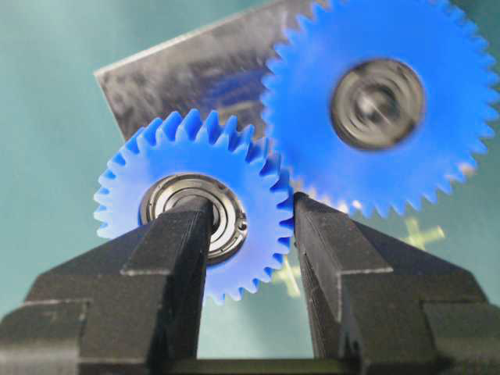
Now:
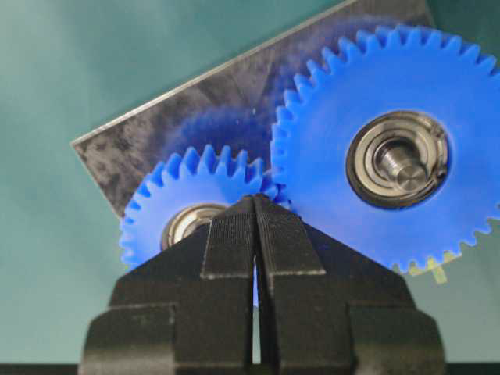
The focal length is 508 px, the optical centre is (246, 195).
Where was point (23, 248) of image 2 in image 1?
[41, 175]
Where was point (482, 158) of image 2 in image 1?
[453, 109]
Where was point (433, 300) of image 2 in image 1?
hidden
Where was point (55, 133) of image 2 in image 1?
[83, 70]
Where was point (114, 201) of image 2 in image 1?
[126, 132]
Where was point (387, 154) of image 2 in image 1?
[367, 98]
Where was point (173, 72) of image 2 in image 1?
[194, 24]
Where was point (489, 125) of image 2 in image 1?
[461, 78]
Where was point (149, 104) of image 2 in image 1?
[168, 43]
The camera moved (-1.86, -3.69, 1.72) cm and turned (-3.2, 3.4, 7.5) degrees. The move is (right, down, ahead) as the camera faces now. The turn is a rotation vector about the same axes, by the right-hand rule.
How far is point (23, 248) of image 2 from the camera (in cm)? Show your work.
Match in image 1: (41, 175)
Lens distortion: small
Without the rotation = (41, 175) rotated by (3.2, -3.4, -7.5) degrees = (2, 175)
Parallax in y = 175 - 248 = -73 px
Pixels from centre = 175 - 195 = -20 px
Depth = (focal length * move down - pixels from centre * move ahead) / parallax = (508 * (-3.69) - (-20) * 1.72) / (-73) = (-1874.52 - (-34.4)) / (-73) = -1840.12 / (-73) = 25.2 cm
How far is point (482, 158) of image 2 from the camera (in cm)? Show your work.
Match in image 1: (453, 109)
Lens distortion: small
Without the rotation = (453, 109) rotated by (3.2, -3.4, -7.5) degrees = (406, 58)
Parallax in y = 58 - 158 = -100 px
Pixels from centre = 58 - 195 = -137 px
Depth = (focal length * move down - pixels from centre * move ahead) / parallax = (508 * (-3.69) - (-137) * 1.72) / (-100) = (-1874.52 - (-235.64)) / (-100) = -1638.88 / (-100) = 16.4 cm
